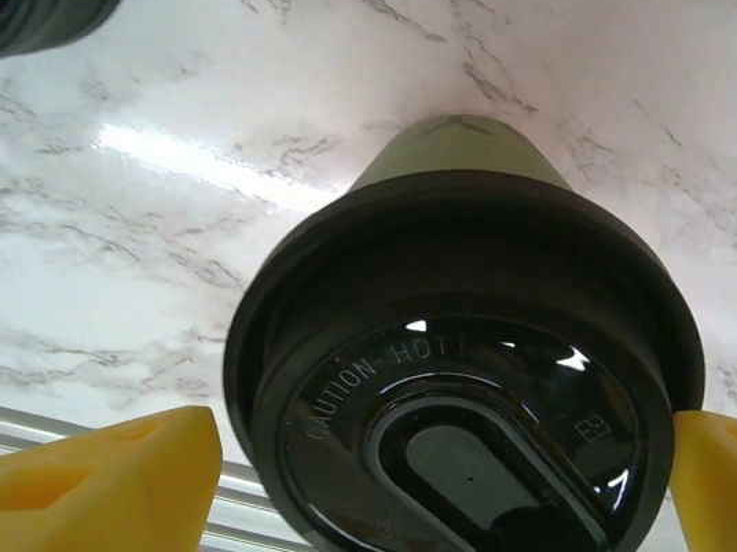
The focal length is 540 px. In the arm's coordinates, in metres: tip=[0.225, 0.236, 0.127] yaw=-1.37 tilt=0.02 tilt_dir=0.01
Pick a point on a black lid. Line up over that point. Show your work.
Black lid: pixel (462, 363)
Where the gripper would land: (443, 435)
Gap right in the image ≈ 0.003 m
Gap up in the image ≈ 0.019 m
Image right, in the arm's axes = (cos(yaw), sin(yaw)) = (cos(-1.37), sin(-1.37)) = (0.199, -0.980)
Image up, in the arm's axes = (-sin(yaw), cos(yaw)) = (0.980, 0.199)
Move = gap right · image right + gap up · image up = 0.003 · (0.199, -0.980) + 0.019 · (0.980, 0.199) = (0.019, 0.001) m
New position = tip + move = (0.225, 0.236) + (0.019, 0.001) = (0.244, 0.237) m
Length of the move = √(0.019² + 0.001²) = 0.019 m
Lined up already (within 0.02 m)? 0.019 < 0.02, so yes
